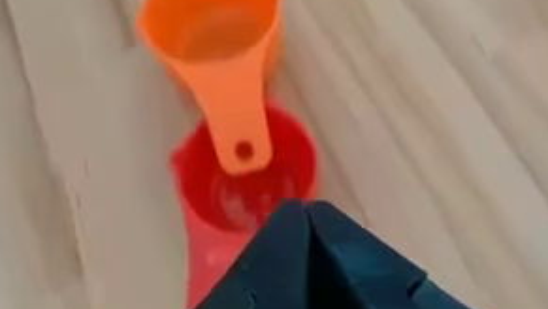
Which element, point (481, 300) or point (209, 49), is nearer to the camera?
point (481, 300)

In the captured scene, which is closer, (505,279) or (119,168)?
(505,279)

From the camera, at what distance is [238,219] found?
0.331 m

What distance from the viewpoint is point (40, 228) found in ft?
1.212

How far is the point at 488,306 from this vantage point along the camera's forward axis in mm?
322

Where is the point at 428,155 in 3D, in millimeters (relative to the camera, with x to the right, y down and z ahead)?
(89, 0, 358)

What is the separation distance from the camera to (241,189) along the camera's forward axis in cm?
33.2

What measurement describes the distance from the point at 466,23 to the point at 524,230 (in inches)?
5.40

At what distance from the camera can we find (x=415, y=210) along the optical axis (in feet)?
1.137

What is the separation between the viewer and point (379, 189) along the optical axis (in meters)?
0.354

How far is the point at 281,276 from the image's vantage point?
7.5 centimetres

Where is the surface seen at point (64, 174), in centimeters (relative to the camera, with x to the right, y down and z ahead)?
(-13.3, 1.2, 38.2)

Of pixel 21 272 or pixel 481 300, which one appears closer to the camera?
pixel 481 300

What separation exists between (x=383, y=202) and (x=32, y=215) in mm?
212

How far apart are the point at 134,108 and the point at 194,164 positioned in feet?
0.291

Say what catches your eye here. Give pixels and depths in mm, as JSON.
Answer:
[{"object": "orange cup", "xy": [215, 14], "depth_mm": 402}, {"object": "red cup", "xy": [241, 183], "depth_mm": 333}]

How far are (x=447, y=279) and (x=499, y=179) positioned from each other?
6.5 centimetres

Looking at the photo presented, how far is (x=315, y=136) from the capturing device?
0.372 m
